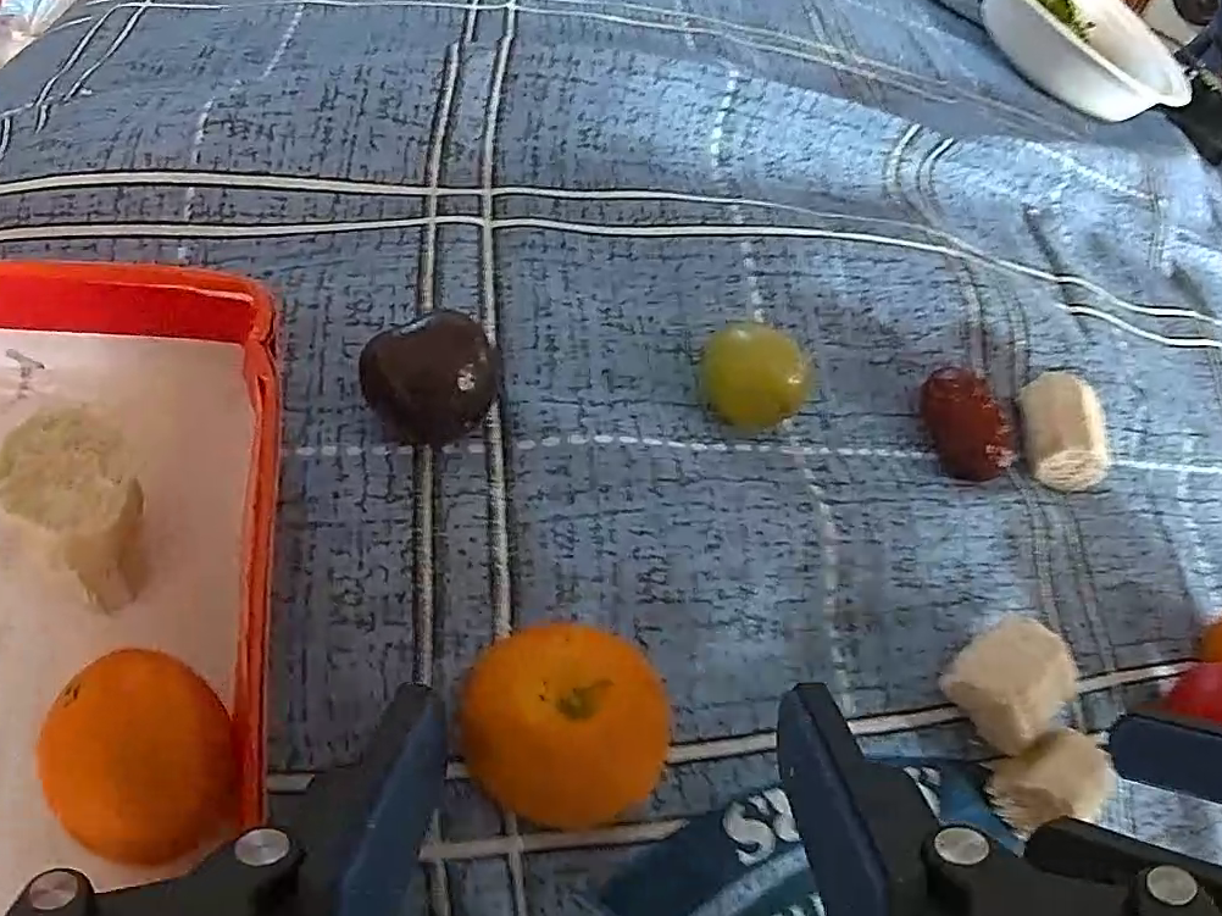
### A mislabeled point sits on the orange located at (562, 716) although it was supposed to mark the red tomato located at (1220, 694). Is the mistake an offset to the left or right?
left

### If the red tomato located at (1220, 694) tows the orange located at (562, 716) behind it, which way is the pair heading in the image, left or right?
right

